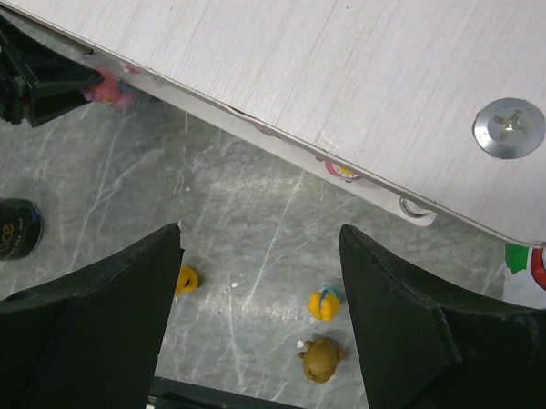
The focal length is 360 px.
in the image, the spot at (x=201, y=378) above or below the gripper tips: below
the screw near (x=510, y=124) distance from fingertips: 10.1 cm
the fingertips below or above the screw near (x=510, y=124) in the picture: below
